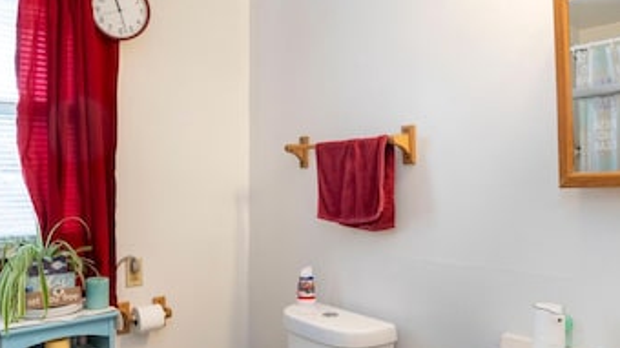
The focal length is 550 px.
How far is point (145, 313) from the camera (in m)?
2.178
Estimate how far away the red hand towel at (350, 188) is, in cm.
191.1
